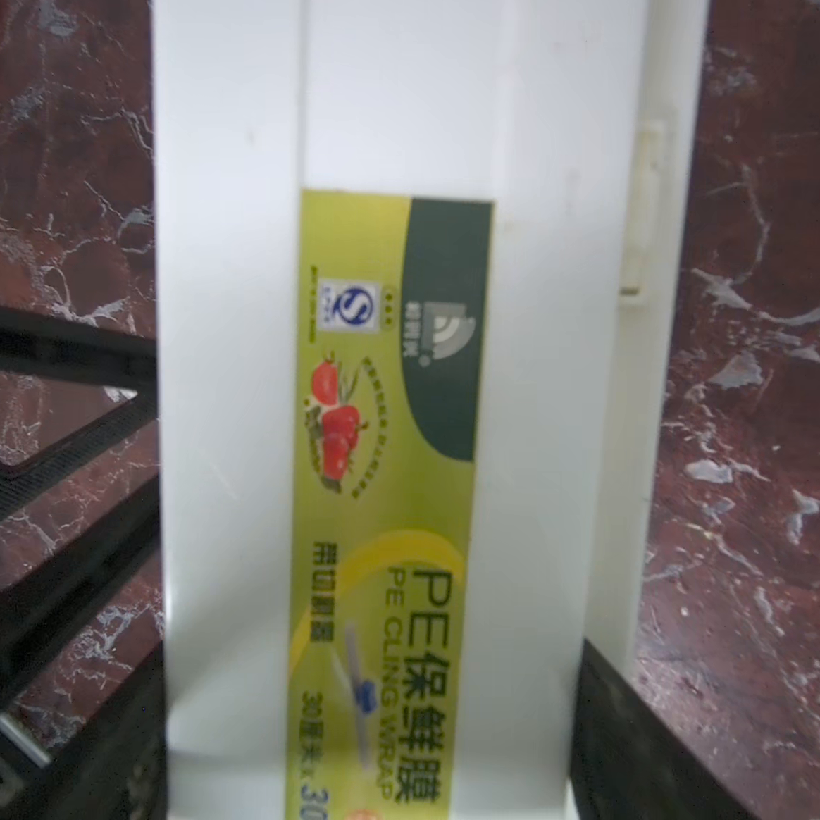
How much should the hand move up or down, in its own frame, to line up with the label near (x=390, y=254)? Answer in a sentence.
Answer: The up/down move of the end effector in its own frame that lines it up with the label near (x=390, y=254) is 7.4 cm up.
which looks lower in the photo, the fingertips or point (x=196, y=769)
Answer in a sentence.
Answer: Point (x=196, y=769) is lower in the photo.
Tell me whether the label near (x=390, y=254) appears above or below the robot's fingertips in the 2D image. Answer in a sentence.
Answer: In the 2D image, the label near (x=390, y=254) is above the robot's fingertips.
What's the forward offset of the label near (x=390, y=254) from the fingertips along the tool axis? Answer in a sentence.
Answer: The along-axis distance from the fingertips to the label near (x=390, y=254) works out to 0.6 cm.
